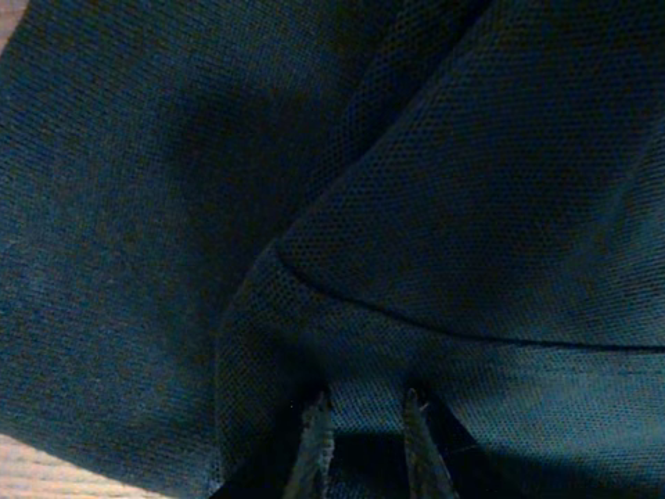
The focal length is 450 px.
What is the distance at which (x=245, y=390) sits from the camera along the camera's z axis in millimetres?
96

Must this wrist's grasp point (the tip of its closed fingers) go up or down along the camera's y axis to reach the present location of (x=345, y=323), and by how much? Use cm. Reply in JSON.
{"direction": "up", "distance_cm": 1.9}

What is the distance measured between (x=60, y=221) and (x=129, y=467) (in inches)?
2.22

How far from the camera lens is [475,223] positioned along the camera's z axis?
8.9cm

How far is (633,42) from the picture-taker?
0.252 ft

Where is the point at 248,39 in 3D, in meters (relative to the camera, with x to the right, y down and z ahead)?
(-0.015, -0.038, 0.082)

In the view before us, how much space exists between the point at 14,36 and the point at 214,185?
42 mm

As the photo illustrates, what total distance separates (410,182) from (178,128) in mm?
46

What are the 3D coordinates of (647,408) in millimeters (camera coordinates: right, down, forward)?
(71, 36, 96)

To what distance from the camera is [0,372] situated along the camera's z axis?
0.10 meters

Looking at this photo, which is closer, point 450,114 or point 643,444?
point 450,114

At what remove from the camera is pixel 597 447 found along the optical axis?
101 millimetres

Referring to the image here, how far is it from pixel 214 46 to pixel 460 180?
0.05 metres

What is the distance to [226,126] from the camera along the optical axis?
0.09m

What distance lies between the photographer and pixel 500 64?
0.08m

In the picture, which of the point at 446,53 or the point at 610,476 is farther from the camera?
the point at 610,476

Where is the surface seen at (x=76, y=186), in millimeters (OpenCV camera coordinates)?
(-50, -12, 92)

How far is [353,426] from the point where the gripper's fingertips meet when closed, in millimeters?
9

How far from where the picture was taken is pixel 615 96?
0.08 metres

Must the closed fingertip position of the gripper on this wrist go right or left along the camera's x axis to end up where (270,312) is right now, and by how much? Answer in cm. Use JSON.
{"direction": "left", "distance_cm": 1.9}

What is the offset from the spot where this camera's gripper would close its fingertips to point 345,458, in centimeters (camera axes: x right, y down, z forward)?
(-0.3, 1.4, 0.8)

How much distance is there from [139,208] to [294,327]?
0.129 feet

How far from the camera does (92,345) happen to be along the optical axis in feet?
0.33
